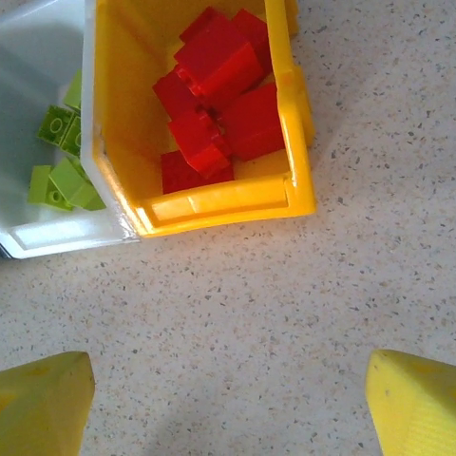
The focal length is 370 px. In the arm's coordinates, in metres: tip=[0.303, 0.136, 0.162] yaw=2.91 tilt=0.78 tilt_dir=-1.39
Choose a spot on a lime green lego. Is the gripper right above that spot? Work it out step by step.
Lime green lego: pixel (57, 121)
Spot straight below the gripper: (318, 341)
Gap right in the image ≈ -0.202 m
Gap up in the image ≈ 0.180 m
Image right, in the arm's axes = (cos(yaw), sin(yaw)) = (cos(2.91), sin(2.91)) = (-0.973, 0.230)
Image up, in the arm's axes = (-sin(yaw), cos(yaw)) = (-0.230, -0.973)
Move = gap right × image right + gap up × image up = -0.202 × (-0.973, 0.230) + 0.180 × (-0.230, -0.973) = (0.155, -0.222) m
Target = tip + move = (0.303, 0.136) + (0.155, -0.222) = (0.458, -0.086) m
Length of the move = √(0.155² + (-0.222)²) = 0.271 m
Lined up (within 0.02 m)? 0.271 ≥ 0.02, so no
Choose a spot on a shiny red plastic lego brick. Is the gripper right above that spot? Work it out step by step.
Shiny red plastic lego brick: pixel (250, 121)
Spot straight below the gripper: (318, 341)
Gap right in the image ≈ -0.027 m
Gap up in the image ≈ 0.135 m
Image right, in the arm's axes = (cos(yaw), sin(yaw)) = (cos(2.91), sin(2.91)) = (-0.973, 0.230)
Image up, in the arm's axes = (-sin(yaw), cos(yaw)) = (-0.230, -0.973)
Move = gap right × image right + gap up × image up = -0.027 × (-0.973, 0.230) + 0.135 × (-0.230, -0.973) = (-0.005, -0.138) m
Target = tip + move = (0.303, 0.136) + (-0.005, -0.138) = (0.298, -0.002) m
Length of the move = √((-0.005)² + (-0.138)²) = 0.138 m
Lined up (within 0.02 m)? 0.138 ≥ 0.02, so no
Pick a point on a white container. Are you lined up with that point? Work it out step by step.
White container: pixel (28, 49)
Spot straight below the gripper: (318, 341)
Gap right in the image ≈ -0.208 m
Gap up in the image ≈ 0.230 m
Image right, in the arm's axes = (cos(yaw), sin(yaw)) = (cos(2.91), sin(2.91)) = (-0.973, 0.230)
Image up, in the arm's axes = (-sin(yaw), cos(yaw)) = (-0.230, -0.973)
Move = gap right × image right + gap up × image up = -0.208 × (-0.973, 0.230) + 0.230 × (-0.230, -0.973) = (0.149, -0.272) m
Target = tip + move = (0.303, 0.136) + (0.149, -0.272) = (0.452, -0.136) m
Length of the move = √(0.149² + (-0.272)²) = 0.310 m
Lined up (within 0.02 m)? 0.310 ≥ 0.02, so no
